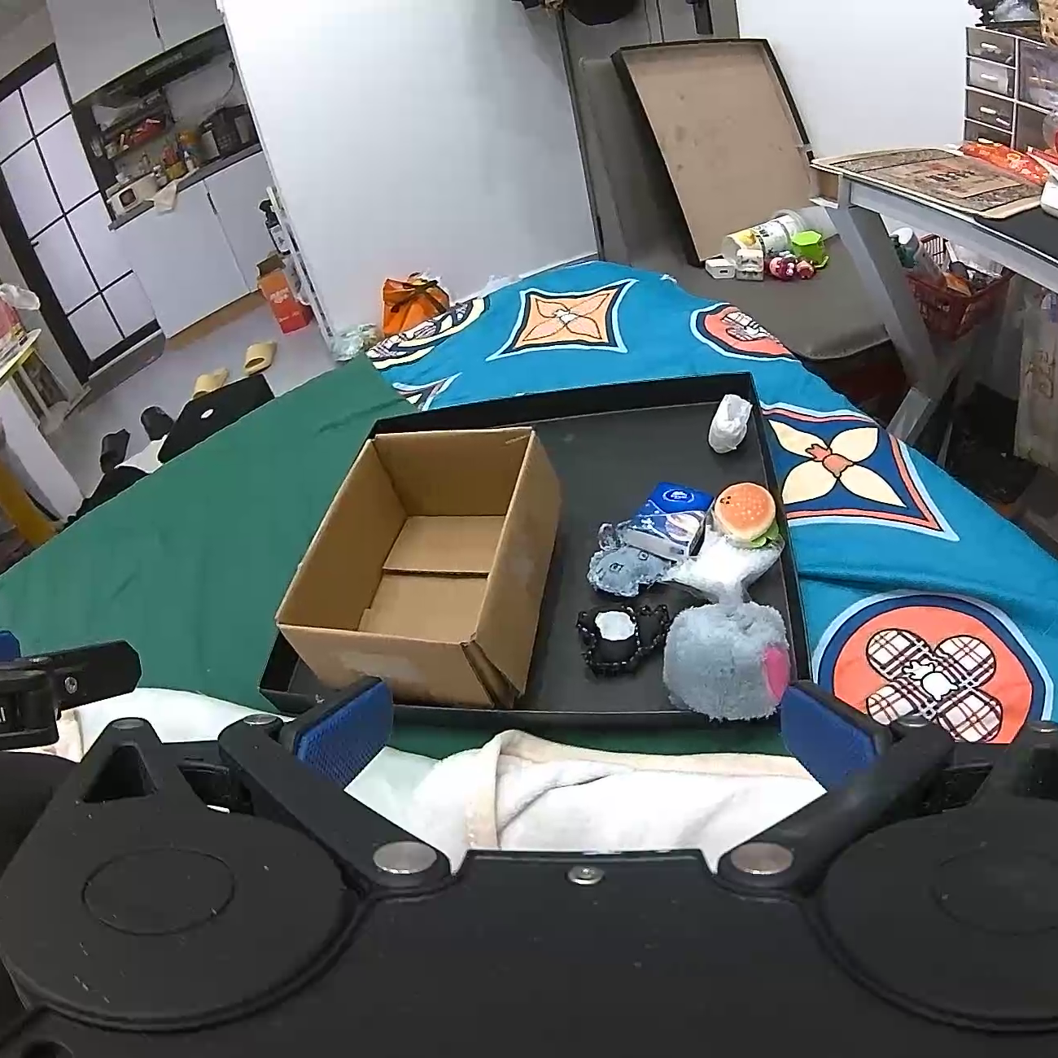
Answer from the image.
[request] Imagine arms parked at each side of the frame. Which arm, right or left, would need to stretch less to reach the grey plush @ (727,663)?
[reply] right
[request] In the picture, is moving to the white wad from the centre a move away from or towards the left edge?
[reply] away from
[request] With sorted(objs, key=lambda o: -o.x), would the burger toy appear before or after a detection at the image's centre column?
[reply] before
